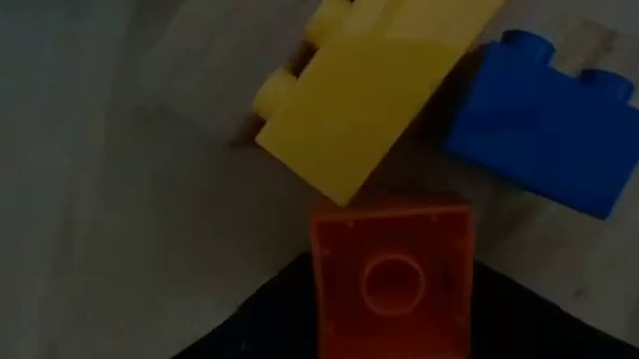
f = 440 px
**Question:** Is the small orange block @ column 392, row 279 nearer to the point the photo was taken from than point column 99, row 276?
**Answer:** yes

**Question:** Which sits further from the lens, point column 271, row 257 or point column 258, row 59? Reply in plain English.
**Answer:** Point column 271, row 257 lies farther out.

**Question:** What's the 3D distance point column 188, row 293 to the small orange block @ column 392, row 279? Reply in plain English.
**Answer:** Straight line: 51 millimeters.

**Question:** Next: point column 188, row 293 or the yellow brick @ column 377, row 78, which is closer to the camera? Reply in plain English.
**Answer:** The yellow brick @ column 377, row 78 is closer.

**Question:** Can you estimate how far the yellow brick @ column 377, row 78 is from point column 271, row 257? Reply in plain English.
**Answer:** Estimated: 54 millimeters.

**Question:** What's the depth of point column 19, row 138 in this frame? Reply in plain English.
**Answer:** It's about 103 millimeters away.

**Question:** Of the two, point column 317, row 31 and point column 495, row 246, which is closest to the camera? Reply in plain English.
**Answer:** Point column 317, row 31.

